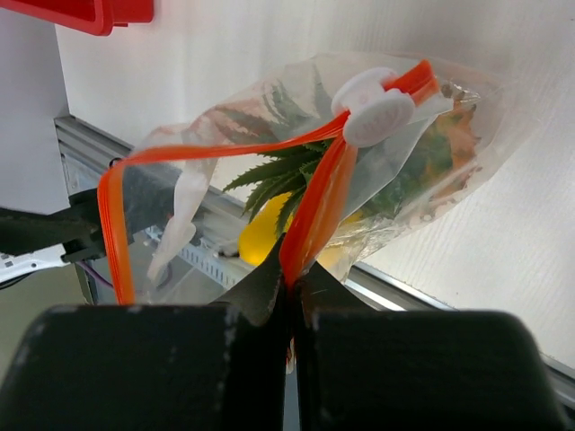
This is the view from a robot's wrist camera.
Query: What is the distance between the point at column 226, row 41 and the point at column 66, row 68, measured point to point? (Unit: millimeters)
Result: Roughly 383 mm.
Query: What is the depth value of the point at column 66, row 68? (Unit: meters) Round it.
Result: Roughly 0.59 m.
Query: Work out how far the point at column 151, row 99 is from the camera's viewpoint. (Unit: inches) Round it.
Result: Roughly 19 in.
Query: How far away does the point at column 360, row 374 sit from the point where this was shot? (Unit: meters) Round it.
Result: Roughly 0.03 m.
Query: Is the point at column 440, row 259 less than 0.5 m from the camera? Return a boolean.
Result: True
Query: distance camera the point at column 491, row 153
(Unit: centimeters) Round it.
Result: Roughly 26 cm.
